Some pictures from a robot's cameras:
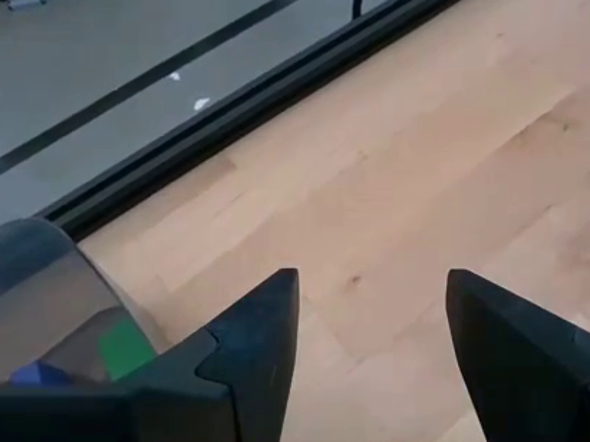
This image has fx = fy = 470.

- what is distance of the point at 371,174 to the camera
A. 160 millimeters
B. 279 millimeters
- B. 279 millimeters
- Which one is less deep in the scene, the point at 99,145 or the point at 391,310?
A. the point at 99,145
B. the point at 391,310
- B. the point at 391,310
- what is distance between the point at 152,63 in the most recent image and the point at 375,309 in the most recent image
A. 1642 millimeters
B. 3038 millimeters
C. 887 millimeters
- A. 1642 millimeters
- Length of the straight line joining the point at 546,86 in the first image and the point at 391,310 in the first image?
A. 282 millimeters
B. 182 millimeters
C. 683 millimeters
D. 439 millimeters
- B. 182 millimeters
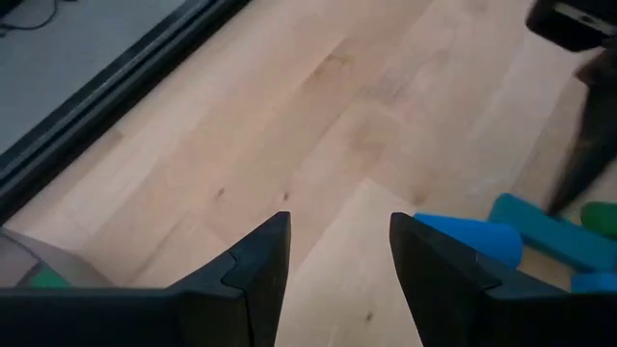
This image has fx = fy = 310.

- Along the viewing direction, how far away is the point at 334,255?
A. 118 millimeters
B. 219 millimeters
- B. 219 millimeters
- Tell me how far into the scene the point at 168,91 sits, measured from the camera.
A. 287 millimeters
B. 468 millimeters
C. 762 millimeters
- A. 287 millimeters
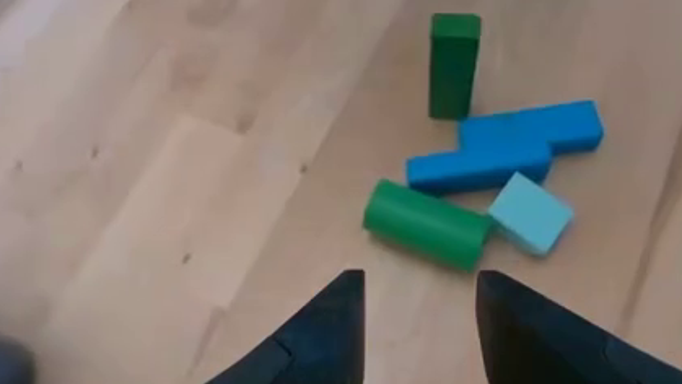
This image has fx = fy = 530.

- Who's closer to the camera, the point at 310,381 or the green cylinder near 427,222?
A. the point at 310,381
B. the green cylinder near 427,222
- A. the point at 310,381
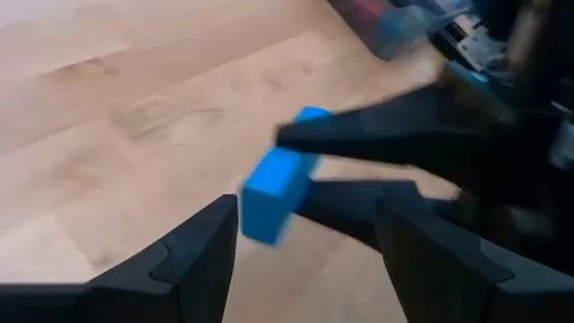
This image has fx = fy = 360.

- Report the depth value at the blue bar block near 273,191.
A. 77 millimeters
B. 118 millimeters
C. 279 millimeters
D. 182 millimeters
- B. 118 millimeters
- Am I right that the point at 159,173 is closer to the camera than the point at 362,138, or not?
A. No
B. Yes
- A. No
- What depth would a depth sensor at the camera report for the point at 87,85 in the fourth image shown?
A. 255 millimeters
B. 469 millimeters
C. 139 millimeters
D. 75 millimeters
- A. 255 millimeters
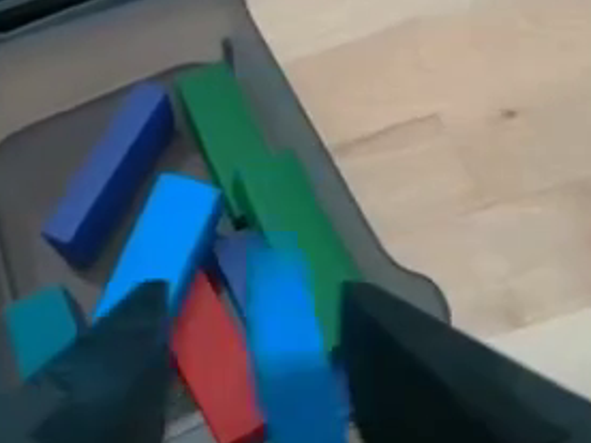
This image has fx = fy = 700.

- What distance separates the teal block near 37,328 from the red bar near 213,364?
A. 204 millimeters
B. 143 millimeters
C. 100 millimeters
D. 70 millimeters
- D. 70 millimeters
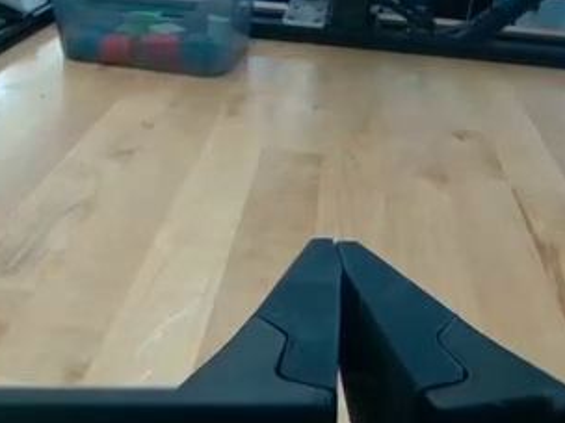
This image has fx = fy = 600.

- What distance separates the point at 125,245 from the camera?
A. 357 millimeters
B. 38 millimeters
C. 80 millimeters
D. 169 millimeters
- A. 357 millimeters
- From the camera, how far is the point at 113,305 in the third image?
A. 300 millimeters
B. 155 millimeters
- A. 300 millimeters
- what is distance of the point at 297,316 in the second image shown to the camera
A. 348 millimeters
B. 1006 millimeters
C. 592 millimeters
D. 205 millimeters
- D. 205 millimeters
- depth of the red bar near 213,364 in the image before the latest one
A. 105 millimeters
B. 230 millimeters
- B. 230 millimeters
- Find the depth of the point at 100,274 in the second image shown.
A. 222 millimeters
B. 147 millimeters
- A. 222 millimeters
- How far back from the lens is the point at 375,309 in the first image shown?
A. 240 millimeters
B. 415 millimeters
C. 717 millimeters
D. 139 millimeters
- A. 240 millimeters
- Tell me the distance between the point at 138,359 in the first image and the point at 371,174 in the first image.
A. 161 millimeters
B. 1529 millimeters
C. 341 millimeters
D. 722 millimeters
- A. 161 millimeters
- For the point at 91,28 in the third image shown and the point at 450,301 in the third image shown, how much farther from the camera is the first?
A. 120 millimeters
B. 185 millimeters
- A. 120 millimeters
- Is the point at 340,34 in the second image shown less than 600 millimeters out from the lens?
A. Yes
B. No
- A. Yes
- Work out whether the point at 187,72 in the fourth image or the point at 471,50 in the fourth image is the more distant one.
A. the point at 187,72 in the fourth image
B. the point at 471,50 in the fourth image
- B. the point at 471,50 in the fourth image
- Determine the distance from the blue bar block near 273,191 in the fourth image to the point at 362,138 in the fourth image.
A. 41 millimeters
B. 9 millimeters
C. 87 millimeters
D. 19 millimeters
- A. 41 millimeters
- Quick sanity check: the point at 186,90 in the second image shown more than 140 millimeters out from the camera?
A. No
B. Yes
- B. Yes
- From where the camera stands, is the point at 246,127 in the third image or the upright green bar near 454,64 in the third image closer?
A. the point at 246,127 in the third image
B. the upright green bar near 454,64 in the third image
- B. the upright green bar near 454,64 in the third image
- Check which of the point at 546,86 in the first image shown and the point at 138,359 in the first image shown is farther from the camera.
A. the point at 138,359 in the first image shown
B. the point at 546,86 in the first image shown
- B. the point at 546,86 in the first image shown
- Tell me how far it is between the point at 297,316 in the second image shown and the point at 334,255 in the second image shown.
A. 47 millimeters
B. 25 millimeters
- A. 47 millimeters
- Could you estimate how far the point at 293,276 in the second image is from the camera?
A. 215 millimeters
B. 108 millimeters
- A. 215 millimeters
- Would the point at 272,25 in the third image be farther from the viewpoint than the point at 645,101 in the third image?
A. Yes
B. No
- A. Yes
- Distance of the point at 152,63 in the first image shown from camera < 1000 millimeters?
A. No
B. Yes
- A. No
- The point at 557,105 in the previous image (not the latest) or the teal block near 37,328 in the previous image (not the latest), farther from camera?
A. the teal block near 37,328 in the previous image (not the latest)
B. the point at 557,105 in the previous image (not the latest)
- B. the point at 557,105 in the previous image (not the latest)
